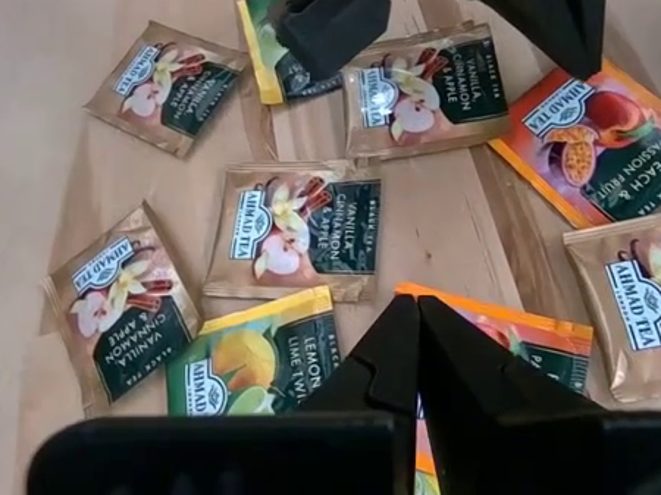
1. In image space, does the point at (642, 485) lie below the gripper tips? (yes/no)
Yes.
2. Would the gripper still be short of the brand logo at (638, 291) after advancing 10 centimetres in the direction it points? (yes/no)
no
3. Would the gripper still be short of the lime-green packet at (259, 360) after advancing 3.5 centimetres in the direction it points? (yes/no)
yes
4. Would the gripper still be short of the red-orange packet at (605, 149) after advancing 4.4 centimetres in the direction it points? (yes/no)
yes
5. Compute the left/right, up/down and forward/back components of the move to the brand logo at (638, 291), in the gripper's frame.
Move the gripper 8.8 centimetres to the right, 2.9 centimetres down and 6.4 centimetres forward.
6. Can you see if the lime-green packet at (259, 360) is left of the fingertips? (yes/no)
yes
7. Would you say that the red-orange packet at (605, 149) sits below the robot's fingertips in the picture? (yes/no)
No.
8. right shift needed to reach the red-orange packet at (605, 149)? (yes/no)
yes
